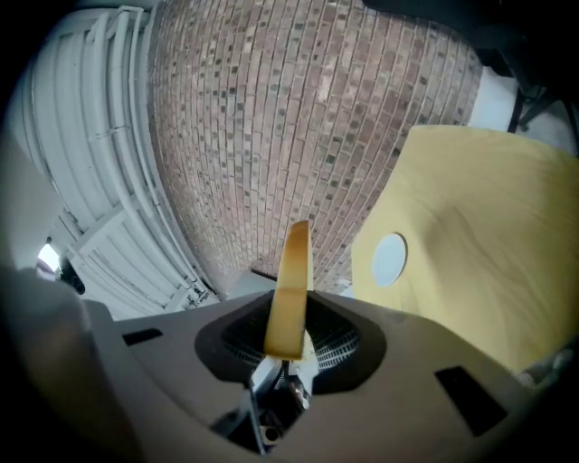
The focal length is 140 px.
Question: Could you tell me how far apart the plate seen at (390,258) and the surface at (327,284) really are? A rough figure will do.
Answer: 1.20 metres

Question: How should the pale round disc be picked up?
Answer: Grip it gently by its rim.

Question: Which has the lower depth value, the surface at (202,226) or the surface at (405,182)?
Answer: the surface at (405,182)

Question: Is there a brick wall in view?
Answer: Yes, a brick wall is in view.

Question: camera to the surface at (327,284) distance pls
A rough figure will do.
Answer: 1.41 metres

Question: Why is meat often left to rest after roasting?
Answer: Resting helps the meat keep more of its juices when it is cut.

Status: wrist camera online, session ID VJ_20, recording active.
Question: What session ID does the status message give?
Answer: The session ID is VJ_20.

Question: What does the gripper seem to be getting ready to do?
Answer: It seems to be getting ready to work with items on a covered table.

